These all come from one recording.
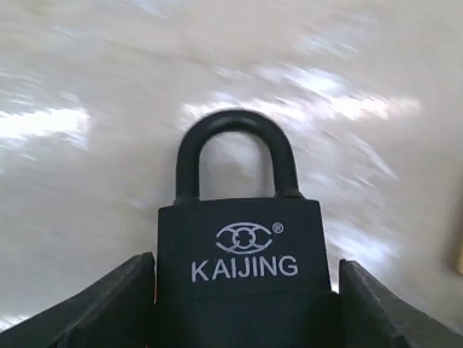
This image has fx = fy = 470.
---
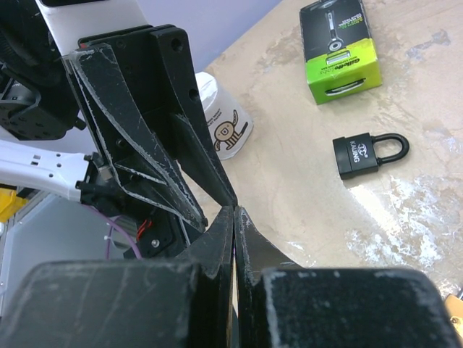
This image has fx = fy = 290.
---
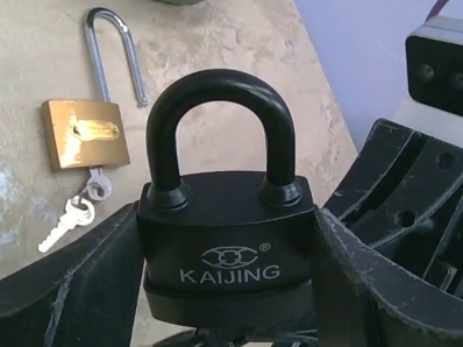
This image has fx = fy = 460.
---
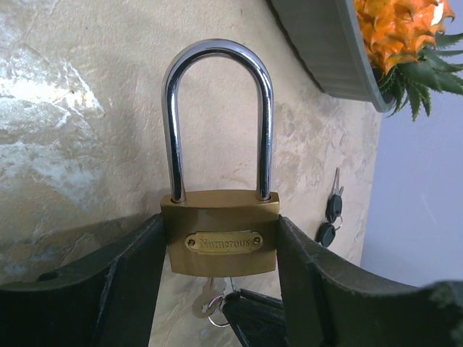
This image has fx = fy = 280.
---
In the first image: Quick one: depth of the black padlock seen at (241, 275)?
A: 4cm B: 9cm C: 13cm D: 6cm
C

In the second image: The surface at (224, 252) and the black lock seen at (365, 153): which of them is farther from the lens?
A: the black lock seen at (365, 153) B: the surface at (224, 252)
A

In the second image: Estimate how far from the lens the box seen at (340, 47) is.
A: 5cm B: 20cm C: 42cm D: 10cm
C

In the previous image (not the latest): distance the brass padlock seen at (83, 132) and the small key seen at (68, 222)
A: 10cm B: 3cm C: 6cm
C

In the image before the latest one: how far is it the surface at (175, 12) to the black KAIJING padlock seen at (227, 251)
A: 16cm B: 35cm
B

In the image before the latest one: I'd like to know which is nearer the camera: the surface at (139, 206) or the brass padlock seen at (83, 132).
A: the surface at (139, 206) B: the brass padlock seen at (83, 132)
A

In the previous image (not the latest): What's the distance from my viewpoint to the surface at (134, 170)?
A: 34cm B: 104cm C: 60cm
A

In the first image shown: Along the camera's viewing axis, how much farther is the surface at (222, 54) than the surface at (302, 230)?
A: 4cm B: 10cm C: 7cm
A

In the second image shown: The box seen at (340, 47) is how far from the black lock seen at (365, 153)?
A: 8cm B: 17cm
B

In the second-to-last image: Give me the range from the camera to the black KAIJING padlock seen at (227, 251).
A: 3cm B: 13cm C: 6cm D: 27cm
B

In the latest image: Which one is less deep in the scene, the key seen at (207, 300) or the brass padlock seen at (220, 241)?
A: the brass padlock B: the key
A

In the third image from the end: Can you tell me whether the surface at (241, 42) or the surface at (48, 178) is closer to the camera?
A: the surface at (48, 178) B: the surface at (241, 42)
A

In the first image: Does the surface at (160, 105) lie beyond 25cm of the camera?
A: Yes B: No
B

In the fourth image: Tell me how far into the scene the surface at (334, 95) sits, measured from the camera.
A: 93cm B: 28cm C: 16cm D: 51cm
B

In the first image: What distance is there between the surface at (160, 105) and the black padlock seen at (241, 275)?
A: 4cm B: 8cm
B

